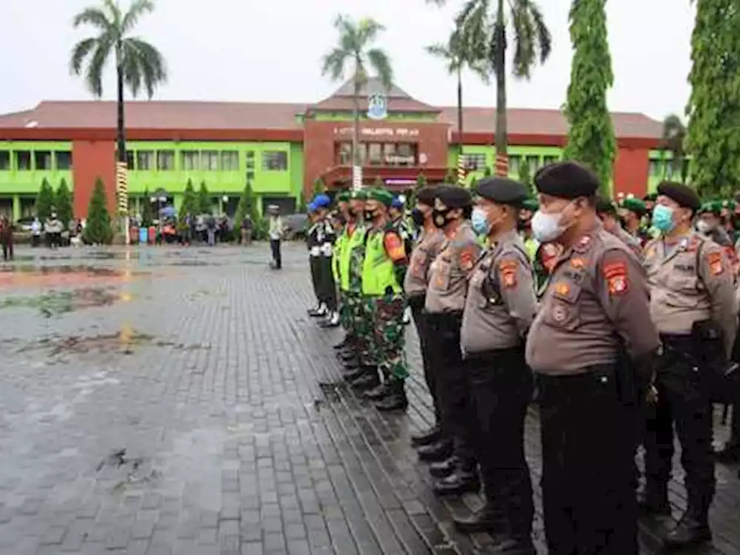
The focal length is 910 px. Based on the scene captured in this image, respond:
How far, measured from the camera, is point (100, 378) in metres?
9.28

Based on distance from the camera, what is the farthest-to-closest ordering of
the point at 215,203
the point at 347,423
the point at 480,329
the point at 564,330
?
the point at 215,203, the point at 347,423, the point at 480,329, the point at 564,330

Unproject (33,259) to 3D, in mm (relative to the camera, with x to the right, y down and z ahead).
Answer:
(-11300, -613, 30673)

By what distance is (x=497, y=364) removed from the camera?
4.49 metres

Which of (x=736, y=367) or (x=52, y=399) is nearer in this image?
(x=736, y=367)

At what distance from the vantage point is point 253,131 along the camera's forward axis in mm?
56981

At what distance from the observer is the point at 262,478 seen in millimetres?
5814

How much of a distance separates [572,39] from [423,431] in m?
27.3

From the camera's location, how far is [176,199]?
57757 millimetres

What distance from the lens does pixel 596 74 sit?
103 ft

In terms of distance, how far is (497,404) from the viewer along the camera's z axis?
4454mm

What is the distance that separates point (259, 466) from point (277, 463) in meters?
0.13

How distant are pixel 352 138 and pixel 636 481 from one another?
2043 inches

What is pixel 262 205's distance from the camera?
59195mm

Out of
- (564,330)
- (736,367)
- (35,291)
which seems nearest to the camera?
(564,330)

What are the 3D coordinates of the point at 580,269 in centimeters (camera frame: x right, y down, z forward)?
(84, -3, 360)

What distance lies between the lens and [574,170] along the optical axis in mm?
3656

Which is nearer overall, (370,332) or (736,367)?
(736,367)

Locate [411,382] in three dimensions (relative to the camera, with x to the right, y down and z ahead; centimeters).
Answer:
(42, 104, 902)

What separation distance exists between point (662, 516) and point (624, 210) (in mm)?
3207

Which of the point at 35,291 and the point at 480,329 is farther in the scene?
the point at 35,291

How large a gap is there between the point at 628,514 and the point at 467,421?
2.02 metres

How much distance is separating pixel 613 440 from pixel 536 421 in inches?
144
